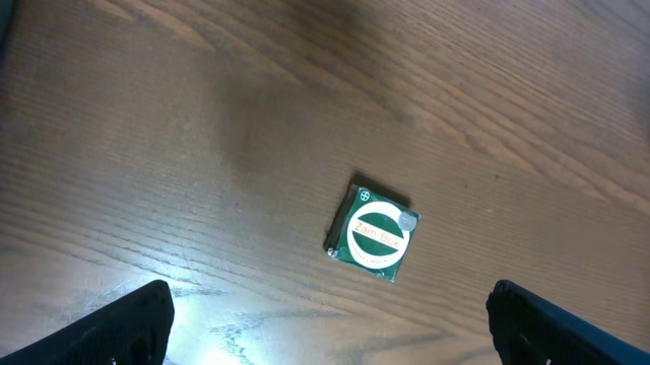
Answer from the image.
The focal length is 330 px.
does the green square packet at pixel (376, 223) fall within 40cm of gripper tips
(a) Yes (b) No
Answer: a
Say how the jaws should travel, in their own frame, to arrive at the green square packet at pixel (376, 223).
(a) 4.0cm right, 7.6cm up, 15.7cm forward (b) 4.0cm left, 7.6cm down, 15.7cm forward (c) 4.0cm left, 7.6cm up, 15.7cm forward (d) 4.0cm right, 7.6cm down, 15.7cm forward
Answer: d
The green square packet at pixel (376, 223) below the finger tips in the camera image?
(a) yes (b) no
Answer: b
